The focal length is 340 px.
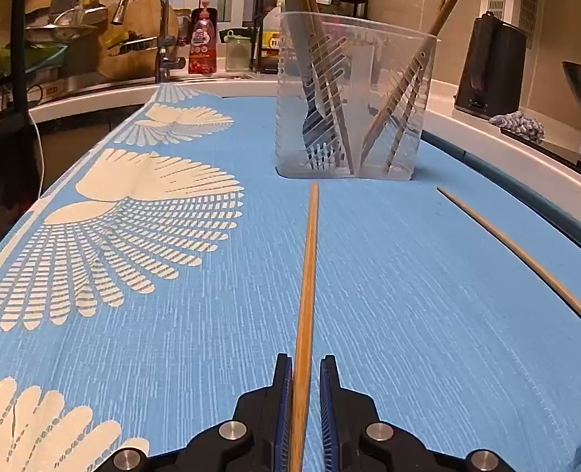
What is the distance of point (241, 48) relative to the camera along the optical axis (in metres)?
1.142

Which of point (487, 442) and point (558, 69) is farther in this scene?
point (558, 69)

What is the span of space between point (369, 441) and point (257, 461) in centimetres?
2.7

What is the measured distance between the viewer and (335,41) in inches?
10.29

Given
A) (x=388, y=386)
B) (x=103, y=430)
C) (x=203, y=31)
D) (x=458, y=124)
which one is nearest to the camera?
(x=103, y=430)

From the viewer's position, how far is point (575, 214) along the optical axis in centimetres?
26.9

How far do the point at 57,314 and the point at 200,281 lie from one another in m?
0.079

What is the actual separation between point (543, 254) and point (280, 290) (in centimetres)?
22.6

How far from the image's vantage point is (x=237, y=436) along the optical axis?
72mm

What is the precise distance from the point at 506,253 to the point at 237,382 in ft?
0.711

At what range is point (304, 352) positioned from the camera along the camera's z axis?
0.135 m

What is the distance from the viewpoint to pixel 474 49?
1.902 ft

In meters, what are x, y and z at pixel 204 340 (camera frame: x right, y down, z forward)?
(-0.038, 0.044, 0.140)

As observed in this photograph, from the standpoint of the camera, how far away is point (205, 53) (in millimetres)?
1083

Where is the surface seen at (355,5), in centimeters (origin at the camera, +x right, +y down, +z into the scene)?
(23.9, -93.1, 112.1)

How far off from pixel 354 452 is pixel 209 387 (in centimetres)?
6.7

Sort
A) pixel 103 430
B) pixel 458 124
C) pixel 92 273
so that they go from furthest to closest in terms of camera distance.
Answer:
pixel 458 124, pixel 92 273, pixel 103 430

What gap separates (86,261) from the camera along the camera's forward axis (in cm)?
17.7

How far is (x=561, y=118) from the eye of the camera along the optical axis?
0.739 meters

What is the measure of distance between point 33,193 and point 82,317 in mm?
782

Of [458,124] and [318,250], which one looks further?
[458,124]

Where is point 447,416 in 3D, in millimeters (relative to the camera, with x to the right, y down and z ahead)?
(60, 67, 107)
